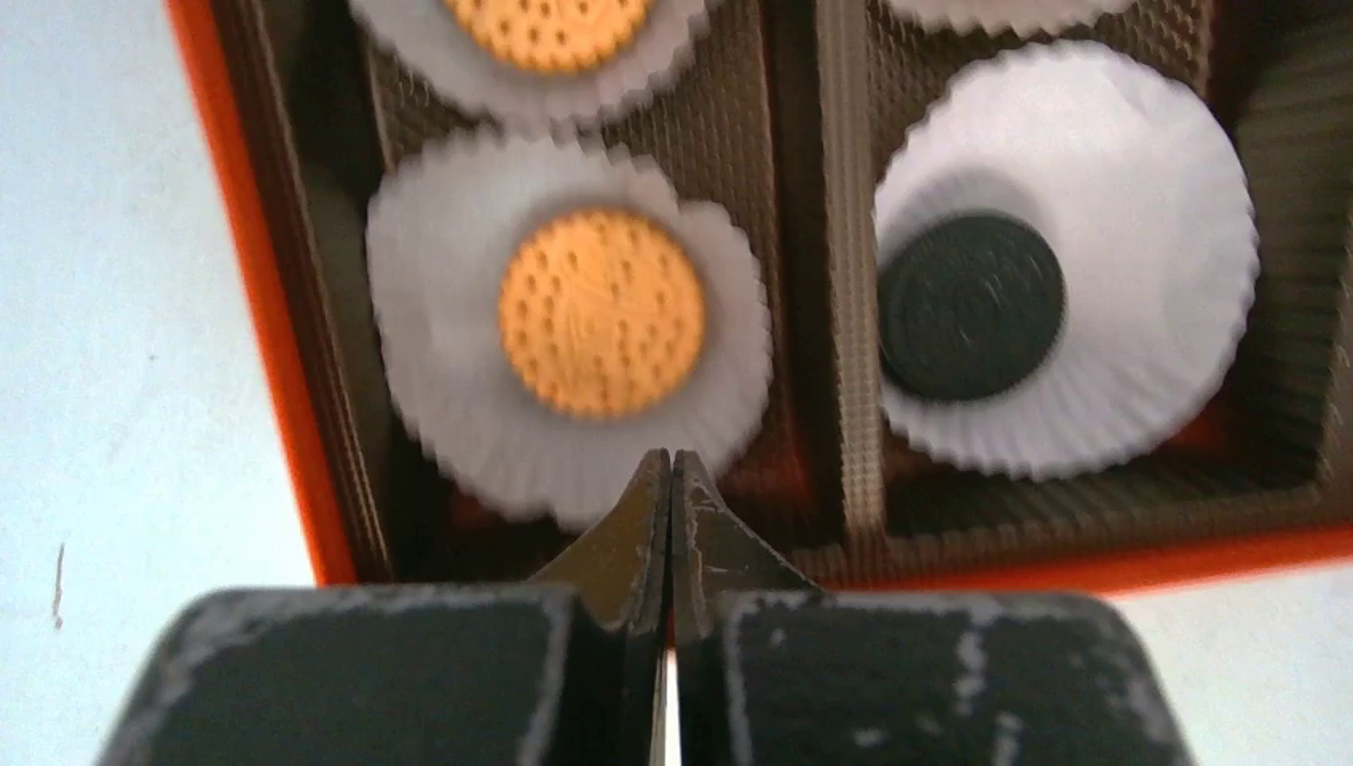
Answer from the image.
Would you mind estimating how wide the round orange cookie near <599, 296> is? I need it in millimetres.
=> 47
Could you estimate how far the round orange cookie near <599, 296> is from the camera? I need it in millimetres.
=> 158
